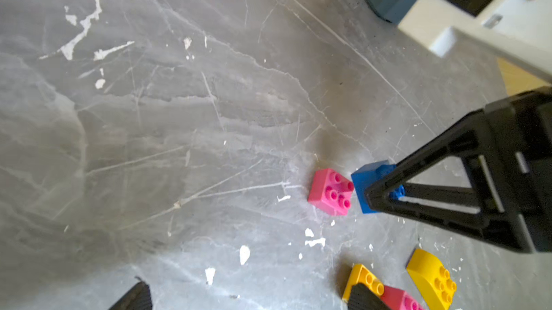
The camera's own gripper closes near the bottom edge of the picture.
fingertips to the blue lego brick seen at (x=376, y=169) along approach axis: 9.1 cm
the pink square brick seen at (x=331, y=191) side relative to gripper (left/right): Right
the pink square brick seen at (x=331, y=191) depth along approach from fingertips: 10.7 cm
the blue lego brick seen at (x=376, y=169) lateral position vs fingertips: Right by 9.9 cm
